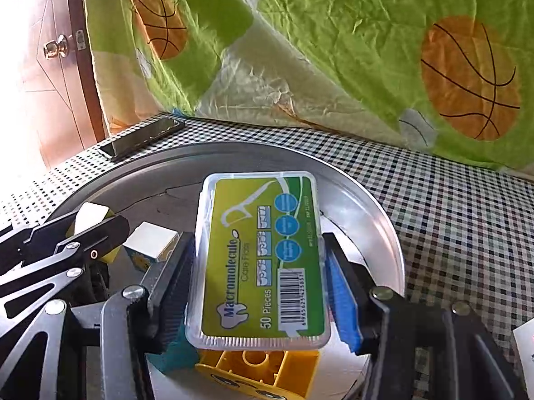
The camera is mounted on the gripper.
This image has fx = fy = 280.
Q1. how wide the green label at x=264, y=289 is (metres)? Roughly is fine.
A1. Approx. 0.04 m

